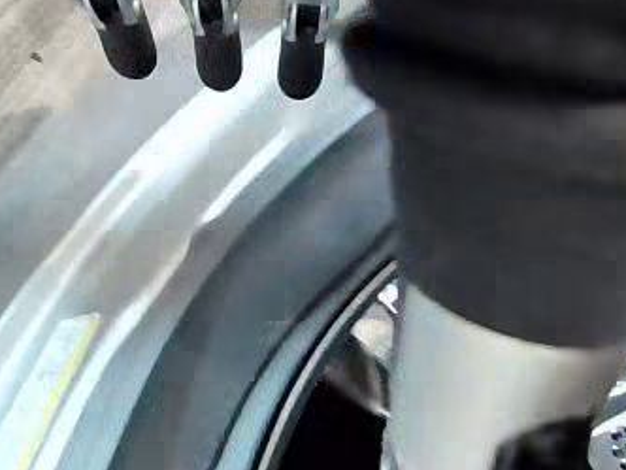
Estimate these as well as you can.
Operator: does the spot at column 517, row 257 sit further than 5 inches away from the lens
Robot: no
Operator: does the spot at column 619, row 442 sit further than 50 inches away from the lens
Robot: no
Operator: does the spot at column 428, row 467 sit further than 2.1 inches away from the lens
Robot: yes
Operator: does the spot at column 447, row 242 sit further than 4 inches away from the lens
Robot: no
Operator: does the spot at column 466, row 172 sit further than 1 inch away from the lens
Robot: yes
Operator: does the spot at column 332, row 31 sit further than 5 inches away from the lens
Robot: yes
